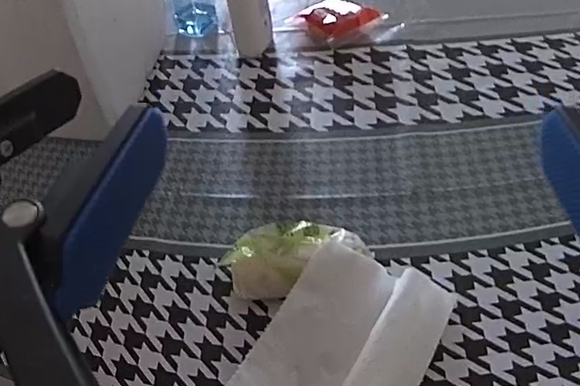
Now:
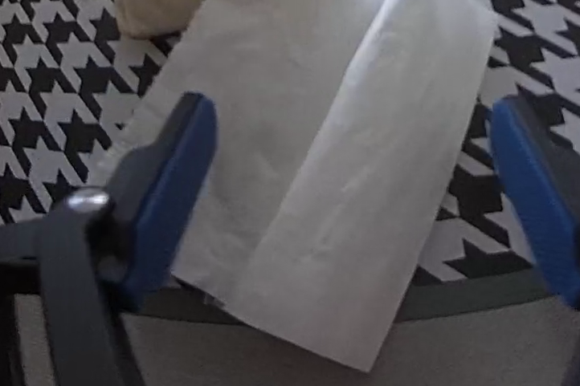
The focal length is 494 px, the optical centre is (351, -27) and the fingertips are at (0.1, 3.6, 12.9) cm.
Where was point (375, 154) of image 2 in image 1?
[383, 371]
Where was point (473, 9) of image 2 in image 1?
[441, 296]
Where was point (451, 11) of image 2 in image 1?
[428, 300]
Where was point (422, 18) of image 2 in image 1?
[411, 305]
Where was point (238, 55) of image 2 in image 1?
[311, 319]
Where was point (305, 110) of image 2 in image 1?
[347, 346]
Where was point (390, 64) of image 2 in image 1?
[393, 329]
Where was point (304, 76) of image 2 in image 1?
[347, 330]
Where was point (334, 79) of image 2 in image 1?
[363, 335]
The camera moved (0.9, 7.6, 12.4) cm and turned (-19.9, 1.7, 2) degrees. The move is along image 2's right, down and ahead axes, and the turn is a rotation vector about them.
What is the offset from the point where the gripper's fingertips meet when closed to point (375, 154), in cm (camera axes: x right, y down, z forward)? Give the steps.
Same point in image 1: (383, 371)
Lens distortion: too large to triangulate
Estimated depth: about 10.9 cm
Right of the camera: about 0.6 cm
Down from the camera: about 4.2 cm
Offset = (right, down, depth) - fingertips = (0.6, 4.2, 10.9) - (0.1, 3.6, 12.9) = (0.5, 0.6, -2.0) cm
Between the fingers? yes
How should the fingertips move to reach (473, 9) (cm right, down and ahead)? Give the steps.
Same point in image 1: (441, 296)
Lens distortion: too large to triangulate
Estimated depth: about 14.7 cm
Right of the camera = (x - centre x) * depth / focal length = (473 - 351) * 14.7 / 494 = 3.6 cm
Down from the camera = (y - centre y) * depth / focal length = (9 - (-27)) * 14.7 / 494 = 1.1 cm
Offset = (right, down, depth) - fingertips = (3.6, 1.1, 14.7) - (0.1, 3.6, 12.9) = (3.5, -2.5, 1.8) cm
Between the fingers? no
